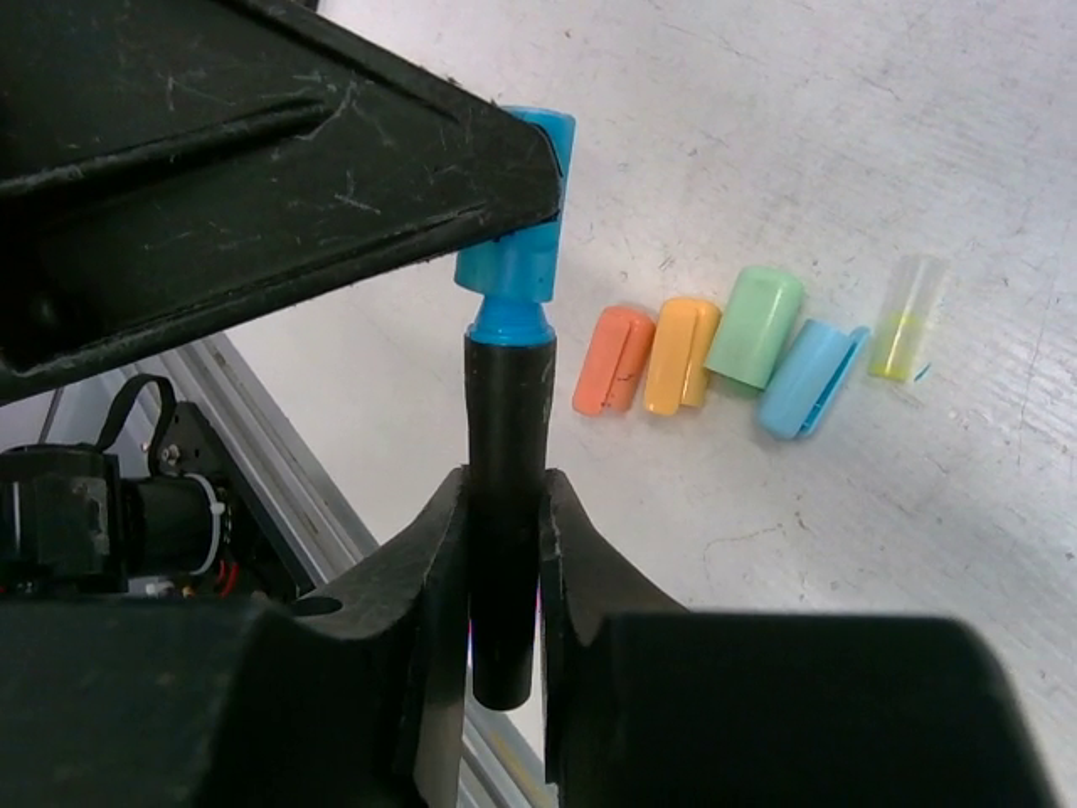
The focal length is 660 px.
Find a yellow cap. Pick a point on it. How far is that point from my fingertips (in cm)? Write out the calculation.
Where the fingertips would meet: pixel (511, 487), depth ≈ 14.9 cm
Yellow cap: pixel (685, 318), depth ≈ 24.2 cm
Ahead = object depth - fingertip depth = 24.2 - 14.9 = 9.3 cm
Right of the fingertips ≈ 6.0 cm
Down from the fingertips ≈ -5.1 cm
Distance = sqrt(ahead^2 + right^2 + down^2) = sqrt(9.3^2 + 6.0^2 + (-5.1)^2) = 12.2 cm
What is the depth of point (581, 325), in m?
0.29
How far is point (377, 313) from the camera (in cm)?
36.9
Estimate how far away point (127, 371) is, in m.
0.56
